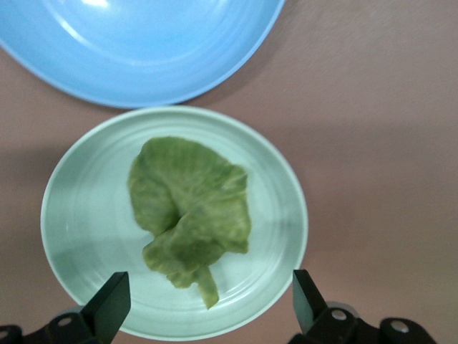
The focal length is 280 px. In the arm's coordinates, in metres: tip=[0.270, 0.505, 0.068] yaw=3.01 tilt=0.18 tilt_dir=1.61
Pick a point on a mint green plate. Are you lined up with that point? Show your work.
Mint green plate: pixel (286, 208)
Spot straight below the gripper: (213, 237)
Offset right in the image ≈ 0.056 m
Offset up in the image ≈ 0.016 m
Image right, in the arm's axes = (cos(yaw), sin(yaw)) = (cos(3.01), sin(3.01)) = (-0.991, 0.131)
Image up, in the arm's axes = (-sin(yaw), cos(yaw)) = (-0.131, -0.991)
Move = offset right * image right + offset up * image up = 0.056 * (-0.991, 0.131) + 0.016 * (-0.131, -0.991) = (-0.058, -0.009) m
New position = tip + move = (0.270, 0.505) + (-0.058, -0.009) = (0.212, 0.496) m
Distance to move = sqrt((-0.058)^2 + (-0.009)^2) = 0.059 m
Lined up (within 0.02 m)? 0.059 >= 0.02, so no
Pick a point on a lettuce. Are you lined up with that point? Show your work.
Lettuce: pixel (189, 216)
Spot straight below the gripper: (213, 237)
Offset right in the image ≈ -0.017 m
Offset up in the image ≈ 0.019 m
Image right, in the arm's axes = (cos(yaw), sin(yaw)) = (cos(3.01), sin(3.01)) = (-0.991, 0.131)
Image up, in the arm's axes = (-sin(yaw), cos(yaw)) = (-0.131, -0.991)
Move = offset right * image right + offset up * image up = -0.017 * (-0.991, 0.131) + 0.019 * (-0.131, -0.991) = (0.014, -0.021) m
New position = tip + move = (0.270, 0.505) + (0.014, -0.021) = (0.284, 0.484) m
Distance to move = sqrt(0.014^2 + (-0.021)^2) = 0.025 m
Lined up (within 0.02 m)? 0.025 >= 0.02, so no
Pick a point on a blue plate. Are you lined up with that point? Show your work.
Blue plate: pixel (137, 43)
Spot straight below the gripper: (213, 237)
Offset right in the image ≈ -0.050 m
Offset up in the image ≈ 0.137 m
Image right, in the arm's axes = (cos(yaw), sin(yaw)) = (cos(3.01), sin(3.01)) = (-0.991, 0.131)
Image up, in the arm's axes = (-sin(yaw), cos(yaw)) = (-0.131, -0.991)
Move = offset right * image right + offset up * image up = -0.050 * (-0.991, 0.131) + 0.137 * (-0.131, -0.991) = (0.032, -0.142) m
New position = tip + move = (0.270, 0.505) + (0.032, -0.142) = (0.302, 0.363) m
Distance to move = sqrt(0.032^2 + (-0.142)^2) = 0.146 m
Lined up (within 0.02 m)? 0.146 >= 0.02, so no
